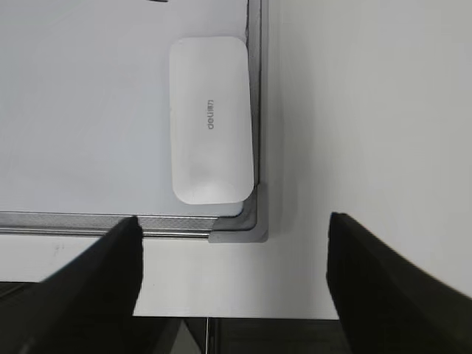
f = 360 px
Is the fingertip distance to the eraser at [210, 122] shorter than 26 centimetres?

Yes.

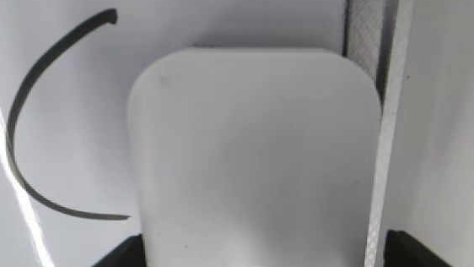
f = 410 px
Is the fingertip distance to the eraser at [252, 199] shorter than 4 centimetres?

Yes.

